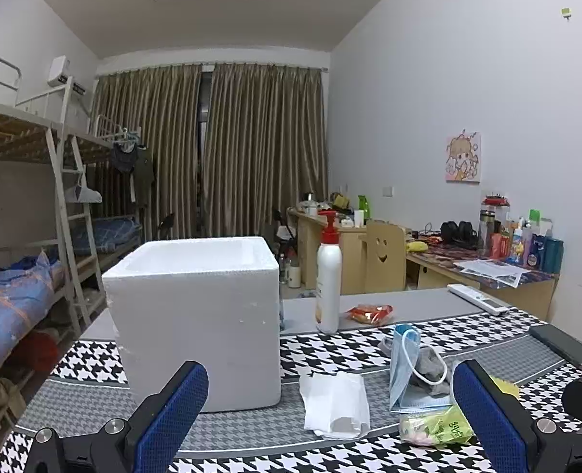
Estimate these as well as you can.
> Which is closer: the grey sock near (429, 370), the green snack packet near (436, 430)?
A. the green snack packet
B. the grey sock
A
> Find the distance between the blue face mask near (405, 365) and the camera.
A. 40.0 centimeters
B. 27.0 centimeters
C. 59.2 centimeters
B
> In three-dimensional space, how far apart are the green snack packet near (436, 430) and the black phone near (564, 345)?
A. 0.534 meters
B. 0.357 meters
B
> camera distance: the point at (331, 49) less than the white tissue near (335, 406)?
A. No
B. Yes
A
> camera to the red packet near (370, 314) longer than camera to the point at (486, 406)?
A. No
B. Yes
B
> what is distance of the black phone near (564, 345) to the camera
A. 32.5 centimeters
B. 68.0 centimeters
A
